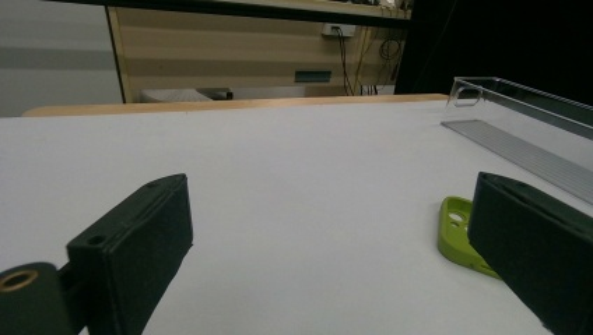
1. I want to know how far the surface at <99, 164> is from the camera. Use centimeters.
28.5 centimeters
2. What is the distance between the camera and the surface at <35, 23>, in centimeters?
106.7 centimeters
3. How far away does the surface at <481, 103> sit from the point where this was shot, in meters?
0.424 meters
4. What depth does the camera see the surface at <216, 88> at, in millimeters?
1485 millimeters
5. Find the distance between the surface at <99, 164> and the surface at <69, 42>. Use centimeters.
117.8 centimeters
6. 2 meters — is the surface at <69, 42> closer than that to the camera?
yes
